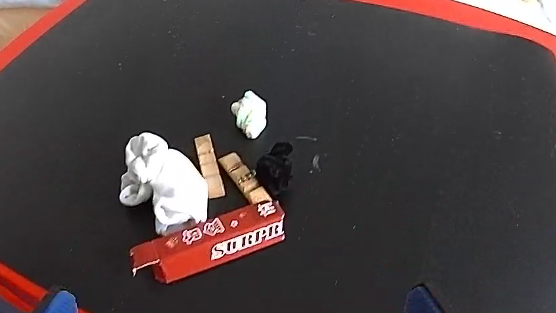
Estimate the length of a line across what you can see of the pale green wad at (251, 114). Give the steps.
Real size: about 3.0 cm
Opposite edges: (238, 99), (264, 129)
Size in pixels = sqrt((264 - 238)^2 + (129 - 99)^2) = 40 px
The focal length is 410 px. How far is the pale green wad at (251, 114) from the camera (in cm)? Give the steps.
Depth = focal length * real size / size in pixels = 410 * 3.0 / 40 = 30.8 cm
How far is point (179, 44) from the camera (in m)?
0.405
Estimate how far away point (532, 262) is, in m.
0.212
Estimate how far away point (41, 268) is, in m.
0.243
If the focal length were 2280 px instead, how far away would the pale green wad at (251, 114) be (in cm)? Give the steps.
Depth = focal length * real size / size in pixels = 2280 * 3.0 / 40 = 171.0 cm
